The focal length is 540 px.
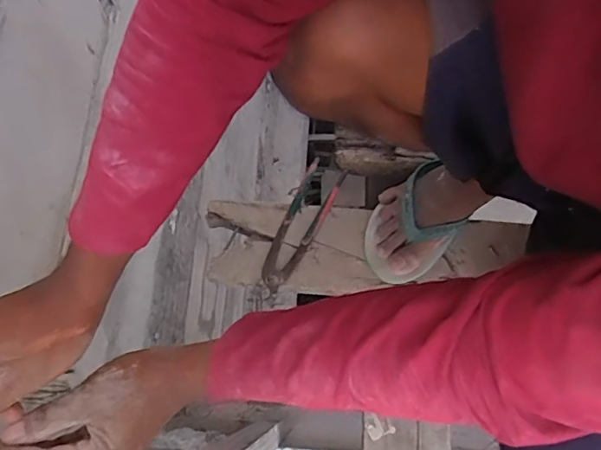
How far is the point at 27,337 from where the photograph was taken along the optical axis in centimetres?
36.5

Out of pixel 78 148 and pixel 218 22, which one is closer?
pixel 218 22

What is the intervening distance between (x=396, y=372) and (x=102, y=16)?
58.1 centimetres

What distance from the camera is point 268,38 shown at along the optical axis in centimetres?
35.8

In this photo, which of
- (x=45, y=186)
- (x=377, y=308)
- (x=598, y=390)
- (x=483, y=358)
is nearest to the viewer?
(x=598, y=390)

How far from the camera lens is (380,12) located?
35.9 centimetres

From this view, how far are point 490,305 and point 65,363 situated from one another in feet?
0.965

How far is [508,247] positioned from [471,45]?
42.9cm

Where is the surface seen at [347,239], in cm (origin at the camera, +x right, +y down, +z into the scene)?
(6.6, 2.0, 75.2)

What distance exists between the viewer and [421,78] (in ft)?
1.290

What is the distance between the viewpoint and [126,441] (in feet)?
1.309

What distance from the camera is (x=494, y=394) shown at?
32.9cm

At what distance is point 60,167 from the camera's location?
1.961ft

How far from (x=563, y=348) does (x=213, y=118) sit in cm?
26.9

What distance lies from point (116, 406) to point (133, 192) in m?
0.166

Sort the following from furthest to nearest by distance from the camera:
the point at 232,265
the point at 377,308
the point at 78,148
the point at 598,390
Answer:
the point at 232,265
the point at 78,148
the point at 377,308
the point at 598,390

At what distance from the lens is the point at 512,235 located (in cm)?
75.1

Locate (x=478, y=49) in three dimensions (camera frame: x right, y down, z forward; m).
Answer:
(0.133, -0.131, 0.401)

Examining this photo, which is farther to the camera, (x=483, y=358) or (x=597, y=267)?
(x=483, y=358)

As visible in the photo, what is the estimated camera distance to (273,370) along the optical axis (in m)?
0.399

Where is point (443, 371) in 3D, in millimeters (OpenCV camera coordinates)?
(93, 95, 347)

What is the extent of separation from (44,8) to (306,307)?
0.405 meters
